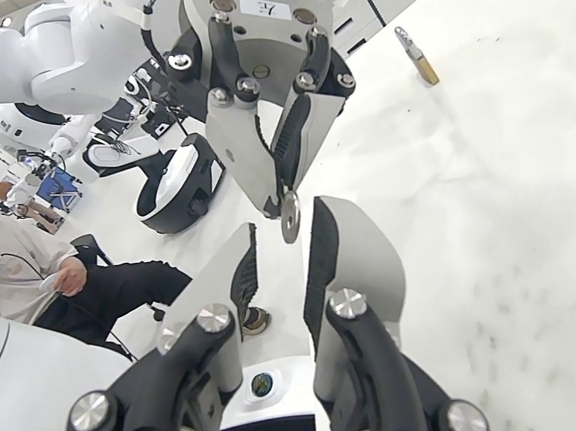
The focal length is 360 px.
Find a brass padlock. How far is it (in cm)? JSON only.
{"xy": [420, 59], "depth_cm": 35.9}
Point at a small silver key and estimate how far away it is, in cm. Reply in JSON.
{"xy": [291, 219], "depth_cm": 13.5}
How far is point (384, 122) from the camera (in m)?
0.387
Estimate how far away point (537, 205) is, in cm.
21.5
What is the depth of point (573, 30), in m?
0.273
